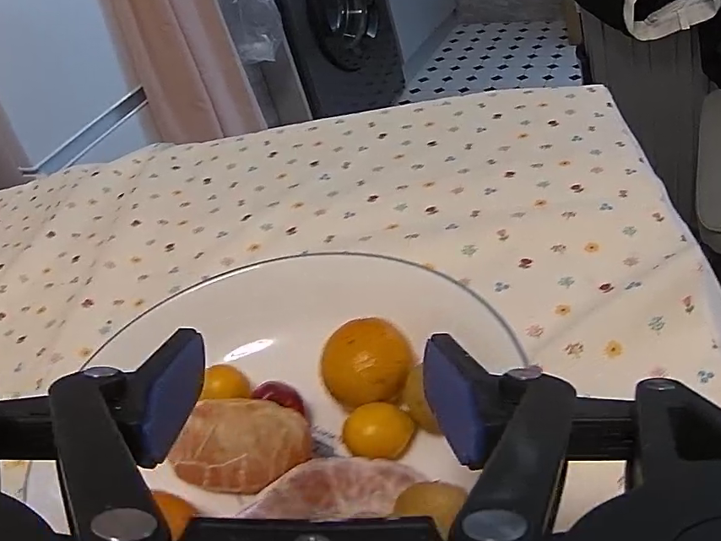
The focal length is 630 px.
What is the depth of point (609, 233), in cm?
30.9
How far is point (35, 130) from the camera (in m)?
1.082
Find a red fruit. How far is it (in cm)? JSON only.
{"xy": [276, 392], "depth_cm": 25.2}
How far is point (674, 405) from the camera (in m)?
0.077
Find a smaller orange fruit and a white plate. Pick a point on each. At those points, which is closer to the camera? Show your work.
Smaller orange fruit: pixel (379, 430), depth ≈ 22.6 cm
White plate: pixel (267, 320), depth ≈ 29.9 cm
Depths: 22.6 < 29.9
Closer to the camera: smaller orange fruit
